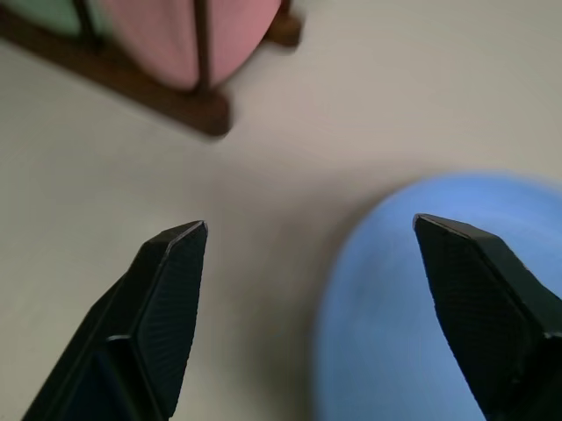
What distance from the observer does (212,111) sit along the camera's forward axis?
0.600 feet

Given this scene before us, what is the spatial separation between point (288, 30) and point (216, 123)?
3.61 inches

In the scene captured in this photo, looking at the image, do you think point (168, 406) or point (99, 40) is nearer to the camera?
point (168, 406)

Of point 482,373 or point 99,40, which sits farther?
point 99,40

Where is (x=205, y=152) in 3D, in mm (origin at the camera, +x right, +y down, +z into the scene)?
(-40, -33, 195)

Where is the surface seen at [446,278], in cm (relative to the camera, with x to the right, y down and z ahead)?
(4.2, 1.7, 8.4)

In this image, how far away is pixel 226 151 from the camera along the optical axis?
0.643ft

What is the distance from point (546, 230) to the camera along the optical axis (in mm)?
179

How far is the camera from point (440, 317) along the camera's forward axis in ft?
0.28

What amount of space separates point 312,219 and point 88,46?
0.526 feet

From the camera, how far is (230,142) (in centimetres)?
20.0

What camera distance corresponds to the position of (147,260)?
7.1 cm

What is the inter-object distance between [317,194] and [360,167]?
32 mm

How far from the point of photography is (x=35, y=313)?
5.51 inches

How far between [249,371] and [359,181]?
0.11m

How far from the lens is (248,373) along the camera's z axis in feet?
0.41

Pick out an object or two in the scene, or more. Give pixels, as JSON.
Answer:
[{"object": "blue plate", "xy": [386, 307]}]

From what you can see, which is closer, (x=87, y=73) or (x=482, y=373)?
(x=482, y=373)
